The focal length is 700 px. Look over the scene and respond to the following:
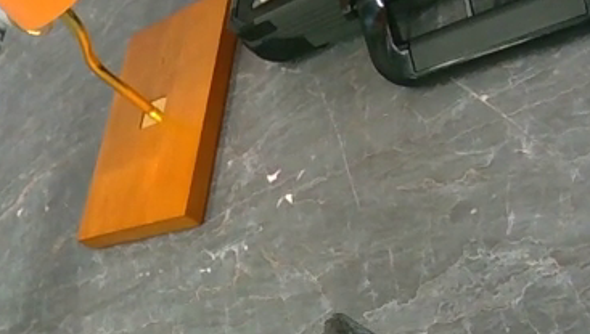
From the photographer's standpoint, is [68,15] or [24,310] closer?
[68,15]

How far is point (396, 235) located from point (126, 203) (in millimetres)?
222

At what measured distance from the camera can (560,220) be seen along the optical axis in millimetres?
349

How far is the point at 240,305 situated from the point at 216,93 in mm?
176

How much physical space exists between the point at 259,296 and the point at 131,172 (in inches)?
6.71

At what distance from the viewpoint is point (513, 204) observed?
0.366m

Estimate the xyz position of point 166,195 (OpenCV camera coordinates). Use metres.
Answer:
(-0.093, 0.020, 0.497)

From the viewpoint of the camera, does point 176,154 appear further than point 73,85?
No

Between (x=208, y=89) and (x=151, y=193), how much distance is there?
0.295 ft

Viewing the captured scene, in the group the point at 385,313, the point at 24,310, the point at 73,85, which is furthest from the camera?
the point at 73,85

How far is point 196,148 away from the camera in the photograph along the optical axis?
503 mm

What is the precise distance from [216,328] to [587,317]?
0.692 ft

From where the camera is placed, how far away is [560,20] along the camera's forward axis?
0.384 metres

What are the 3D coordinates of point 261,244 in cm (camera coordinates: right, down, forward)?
(-2.2, 5.0, 44.7)

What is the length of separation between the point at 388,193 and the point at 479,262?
0.072m

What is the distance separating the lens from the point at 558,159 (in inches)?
14.38

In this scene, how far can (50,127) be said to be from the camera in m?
0.700

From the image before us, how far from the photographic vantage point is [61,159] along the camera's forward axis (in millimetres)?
653

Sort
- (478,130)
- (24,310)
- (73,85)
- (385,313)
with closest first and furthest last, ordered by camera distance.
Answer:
(385,313) < (478,130) < (24,310) < (73,85)

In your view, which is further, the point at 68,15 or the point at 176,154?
the point at 176,154

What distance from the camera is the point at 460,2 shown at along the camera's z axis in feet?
1.445

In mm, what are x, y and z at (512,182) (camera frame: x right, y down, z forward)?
(105, 9, 373)

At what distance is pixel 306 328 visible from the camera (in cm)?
39.5
